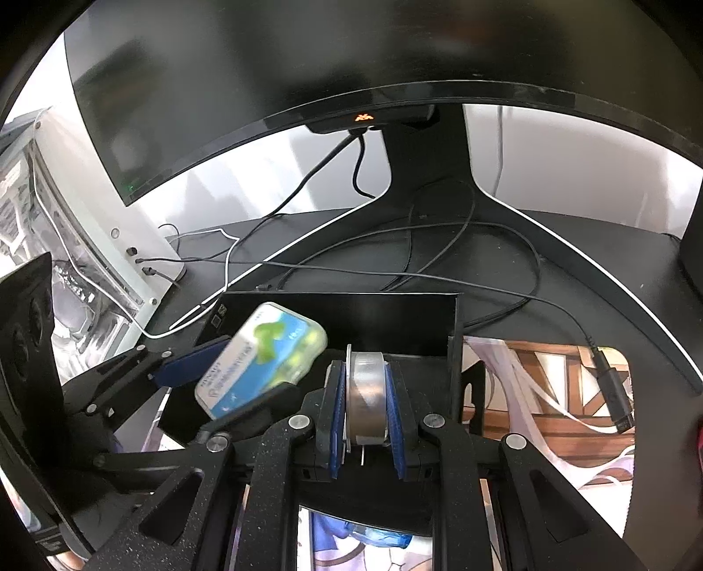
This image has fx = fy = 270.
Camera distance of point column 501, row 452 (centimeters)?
Roughly 6.3 centimeters.
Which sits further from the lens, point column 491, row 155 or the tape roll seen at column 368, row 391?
Point column 491, row 155 sits farther back.
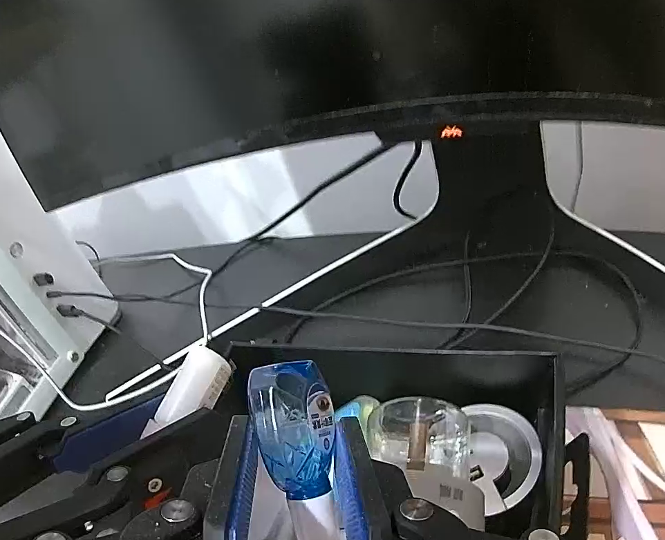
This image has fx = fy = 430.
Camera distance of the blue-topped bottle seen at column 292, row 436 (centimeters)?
Roughly 11.2 centimeters.
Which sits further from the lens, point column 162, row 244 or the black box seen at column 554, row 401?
Point column 162, row 244 sits farther back.
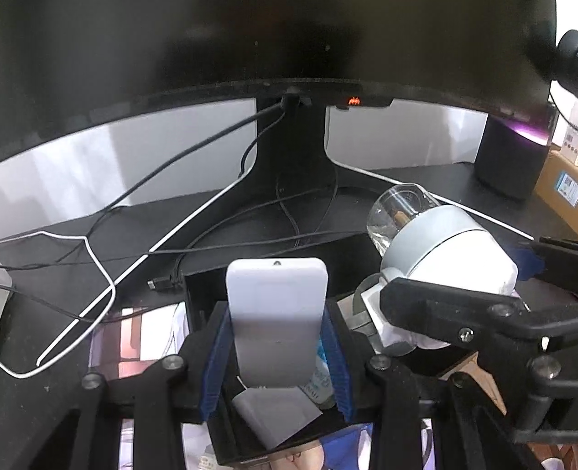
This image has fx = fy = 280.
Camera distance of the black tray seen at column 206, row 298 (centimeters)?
Roughly 18.6 centimeters.
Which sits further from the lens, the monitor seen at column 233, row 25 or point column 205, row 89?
Point column 205, row 89 sits farther back.
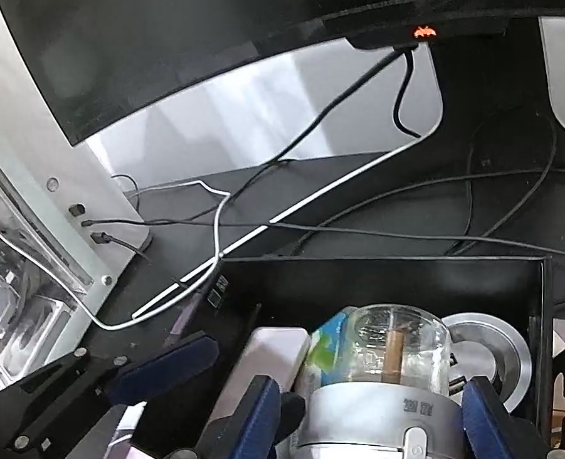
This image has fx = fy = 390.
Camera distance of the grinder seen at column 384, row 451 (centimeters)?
Roughly 8.9 centimeters.
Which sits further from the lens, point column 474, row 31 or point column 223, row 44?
Point column 223, row 44 sits farther back.
